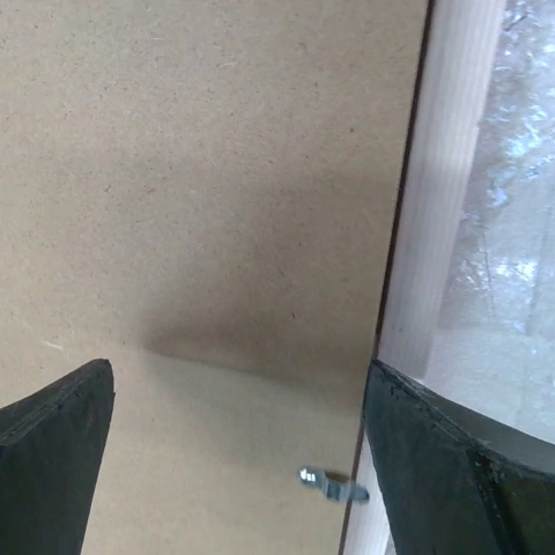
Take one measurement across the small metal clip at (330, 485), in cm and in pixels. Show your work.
True span ≈ 2.5 cm
Endpoints: (298, 476), (368, 496)
Apparent span = sqrt((368 - 298)^2 + (496 - 476)^2) = 73 px
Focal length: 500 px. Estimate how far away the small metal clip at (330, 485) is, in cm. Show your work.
Distance = focal length * true span / apparent span = 500 * 2.5 / 73 = 17.1 cm
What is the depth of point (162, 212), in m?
0.15
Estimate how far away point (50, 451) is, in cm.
9.9
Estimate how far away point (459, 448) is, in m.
0.08
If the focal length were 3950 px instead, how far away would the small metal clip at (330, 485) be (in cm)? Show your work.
Distance = focal length * true span / apparent span = 3950 * 2.5 / 73 = 135.3 cm
